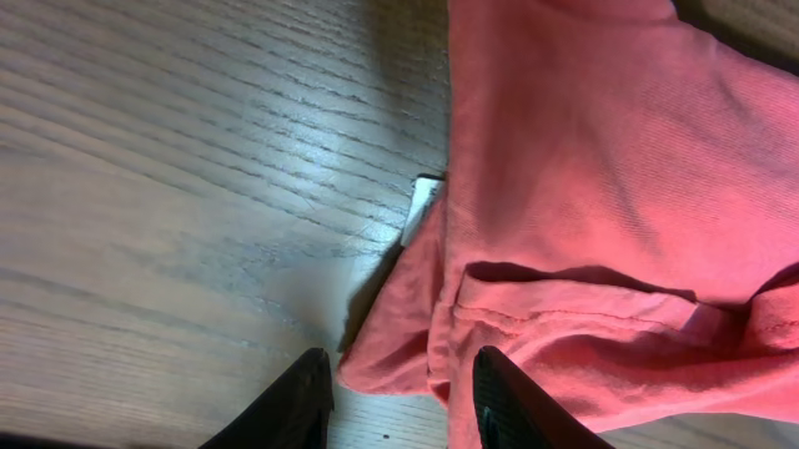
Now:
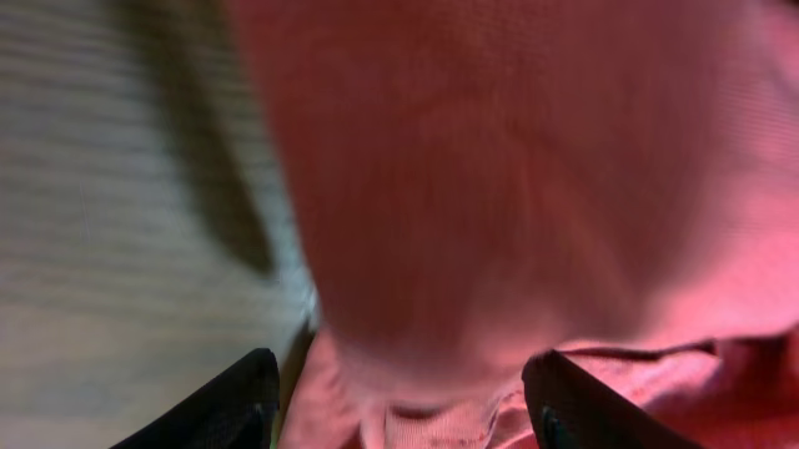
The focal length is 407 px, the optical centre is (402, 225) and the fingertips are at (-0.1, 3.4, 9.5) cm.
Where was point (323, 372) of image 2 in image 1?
[408, 273]
